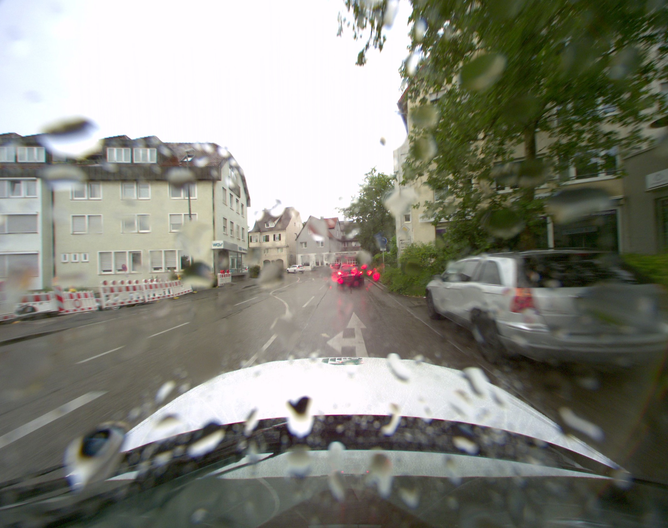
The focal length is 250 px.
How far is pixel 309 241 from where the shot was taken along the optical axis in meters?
53.1

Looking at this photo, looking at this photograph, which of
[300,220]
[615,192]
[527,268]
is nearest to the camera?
[527,268]

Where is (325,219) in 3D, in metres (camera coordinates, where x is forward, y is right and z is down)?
(58.75, -3.22, -10.04)

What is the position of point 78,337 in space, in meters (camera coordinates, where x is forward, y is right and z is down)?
(10.28, -10.69, 3.03)

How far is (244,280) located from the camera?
93.4 feet

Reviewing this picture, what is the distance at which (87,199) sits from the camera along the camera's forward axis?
20.5 metres

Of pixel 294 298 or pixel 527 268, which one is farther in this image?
pixel 294 298

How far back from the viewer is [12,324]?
7.81 metres

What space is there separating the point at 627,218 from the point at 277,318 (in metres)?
14.4

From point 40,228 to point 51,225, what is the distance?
0.74 m

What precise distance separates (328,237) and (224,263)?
101 feet

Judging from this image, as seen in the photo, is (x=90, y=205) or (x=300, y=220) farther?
(x=300, y=220)

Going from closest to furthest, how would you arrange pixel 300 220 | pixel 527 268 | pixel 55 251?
1. pixel 527 268
2. pixel 55 251
3. pixel 300 220

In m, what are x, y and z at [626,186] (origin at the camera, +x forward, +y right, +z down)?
(10.27, 11.83, -3.07)

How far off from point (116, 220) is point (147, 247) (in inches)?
129

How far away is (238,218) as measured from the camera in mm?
27290

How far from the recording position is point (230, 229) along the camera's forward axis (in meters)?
24.5

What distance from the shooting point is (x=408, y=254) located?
12.4m

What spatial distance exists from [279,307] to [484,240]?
747cm

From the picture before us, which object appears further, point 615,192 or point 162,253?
point 162,253

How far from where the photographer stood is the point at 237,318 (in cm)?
757

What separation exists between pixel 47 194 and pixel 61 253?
474 cm

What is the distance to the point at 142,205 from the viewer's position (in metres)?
20.8
